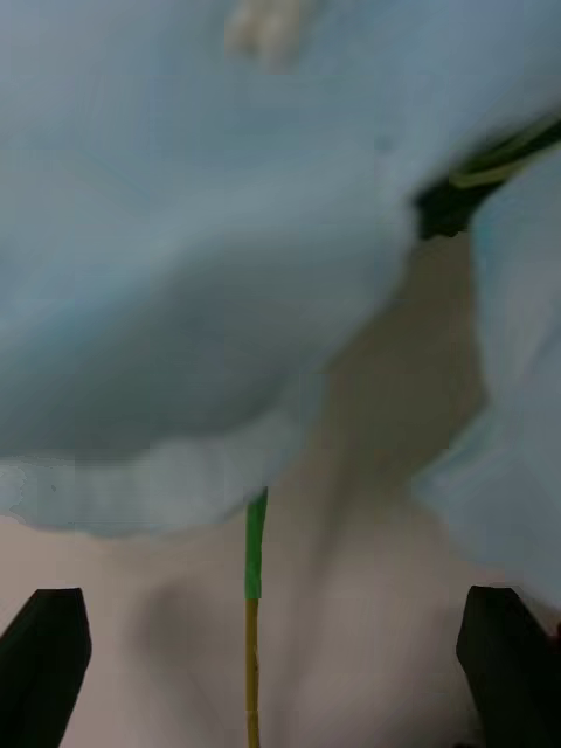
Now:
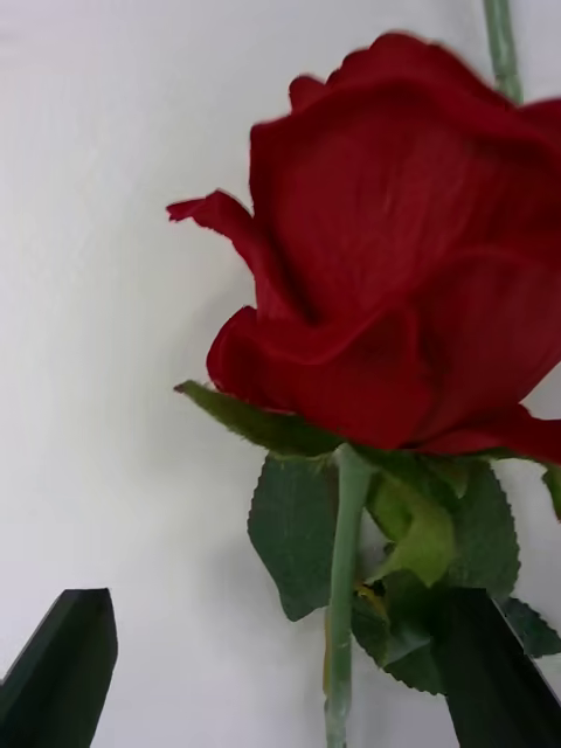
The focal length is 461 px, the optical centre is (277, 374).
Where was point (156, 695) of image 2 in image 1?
out of view
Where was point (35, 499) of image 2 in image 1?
[122, 737]
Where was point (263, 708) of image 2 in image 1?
out of view
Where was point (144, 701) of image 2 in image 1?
out of view
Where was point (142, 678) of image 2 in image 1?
out of view
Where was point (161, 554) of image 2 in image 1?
out of view
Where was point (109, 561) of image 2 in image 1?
out of view
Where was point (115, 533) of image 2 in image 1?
out of view
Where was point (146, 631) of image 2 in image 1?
out of view
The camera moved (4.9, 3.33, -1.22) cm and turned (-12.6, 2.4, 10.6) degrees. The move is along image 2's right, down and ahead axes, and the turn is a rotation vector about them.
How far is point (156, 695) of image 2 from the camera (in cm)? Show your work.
Match in image 1: out of view, so can't triangulate
Depth ≈ 15.1 cm
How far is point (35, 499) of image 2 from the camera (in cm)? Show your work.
Match in image 1: (122, 737)
Lens distortion: too large to triangulate
Depth ≈ 15.0 cm
